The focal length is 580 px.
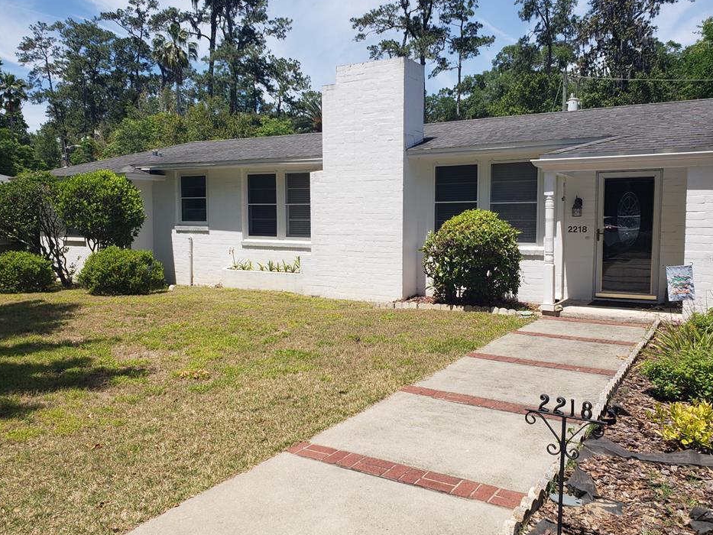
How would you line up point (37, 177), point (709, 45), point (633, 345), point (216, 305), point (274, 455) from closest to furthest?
1. point (274, 455)
2. point (633, 345)
3. point (216, 305)
4. point (37, 177)
5. point (709, 45)

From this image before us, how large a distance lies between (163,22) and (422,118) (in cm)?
4977

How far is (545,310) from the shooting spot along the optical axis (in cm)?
1024

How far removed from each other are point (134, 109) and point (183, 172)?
3950 cm

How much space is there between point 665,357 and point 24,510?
19.7 feet

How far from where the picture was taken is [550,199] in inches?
396

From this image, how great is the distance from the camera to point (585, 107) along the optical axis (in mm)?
34084

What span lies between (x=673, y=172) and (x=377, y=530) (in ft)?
30.6

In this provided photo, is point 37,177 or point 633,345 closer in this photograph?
point 633,345

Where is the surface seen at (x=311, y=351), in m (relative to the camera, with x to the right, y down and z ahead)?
(-0.63, 1.16, 8.02)

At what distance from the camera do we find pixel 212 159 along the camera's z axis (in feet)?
48.4

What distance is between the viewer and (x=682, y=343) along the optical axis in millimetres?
6618

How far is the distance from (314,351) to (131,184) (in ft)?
29.5

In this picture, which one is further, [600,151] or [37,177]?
[37,177]

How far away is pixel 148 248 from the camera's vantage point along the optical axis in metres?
16.1

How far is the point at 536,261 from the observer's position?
1129 cm

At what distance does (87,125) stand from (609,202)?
58.6 meters

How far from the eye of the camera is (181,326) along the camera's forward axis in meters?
9.90

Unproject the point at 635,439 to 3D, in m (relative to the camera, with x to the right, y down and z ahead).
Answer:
(2.32, 1.43, 4.80)

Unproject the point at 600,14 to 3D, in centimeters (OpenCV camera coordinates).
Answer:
(1502, -1561, 3517)

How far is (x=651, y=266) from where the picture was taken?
10.6 metres

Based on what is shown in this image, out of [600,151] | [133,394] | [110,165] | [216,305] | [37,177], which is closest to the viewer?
[133,394]

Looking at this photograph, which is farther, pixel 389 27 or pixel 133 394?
pixel 389 27
